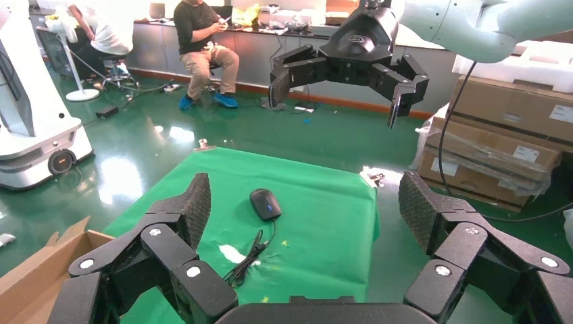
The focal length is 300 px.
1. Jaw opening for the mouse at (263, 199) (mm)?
Measured across, the mouse at (263, 199) comes to 57mm.
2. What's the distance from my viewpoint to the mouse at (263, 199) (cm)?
Measured from the camera, the mouse at (263, 199) is 74.1cm away.
